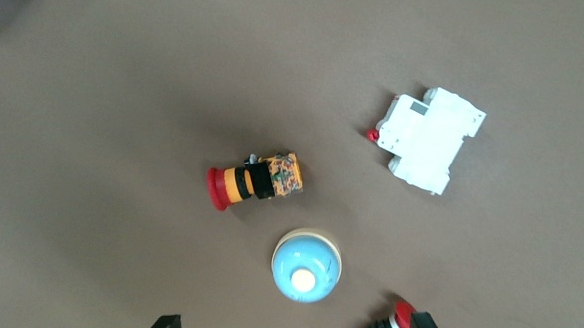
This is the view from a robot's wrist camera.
> what's the forward distance to the blue bell at pixel (307,265) from the fingertips along the tool axis
Reply in plain English.
Something like 6.2 inches.
> Is the pointing axis of your fingers within 0.8 inches of the blue bell at pixel (307,265)?
no
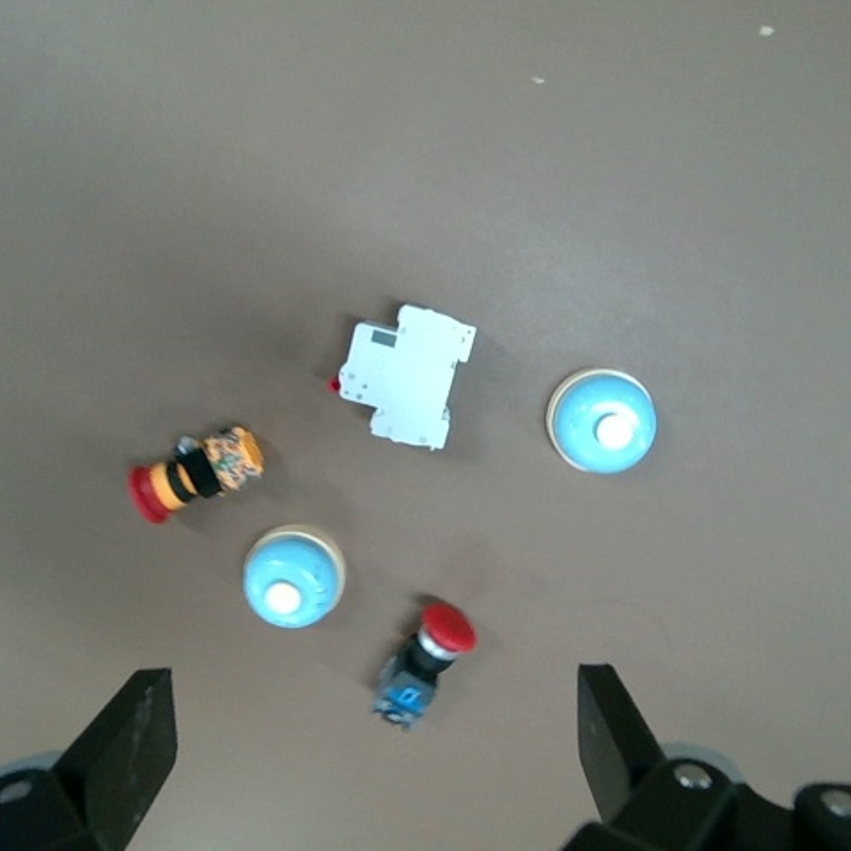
> what's the forward distance to the red push button at pixel (426,663) from the fingertips along the tool axis
Reply in plain English.
Something like 9.9 inches.
> Is the pointing axis of your fingers within 1 inch of the white breaker at pixel (408,374)?
no
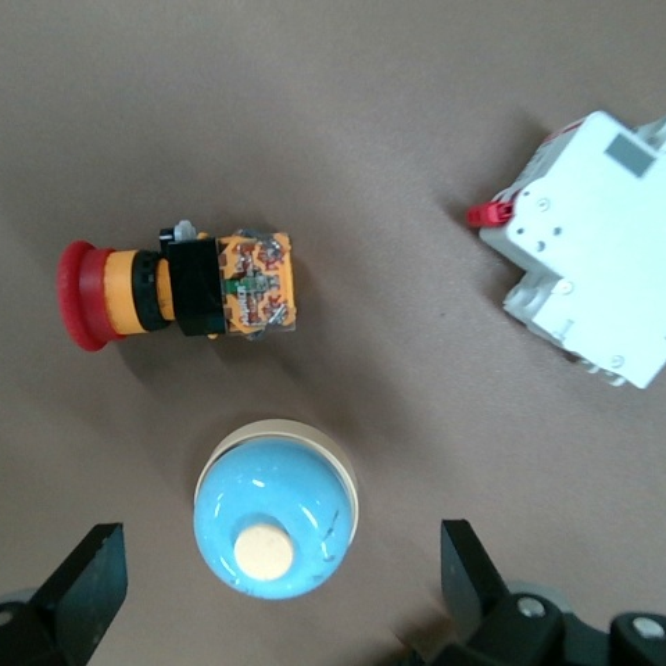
> what's the forward distance to the blue bell at pixel (275,509) from the fingertips along the tool axis
Reply in plain English.
Something like 0.7 inches.
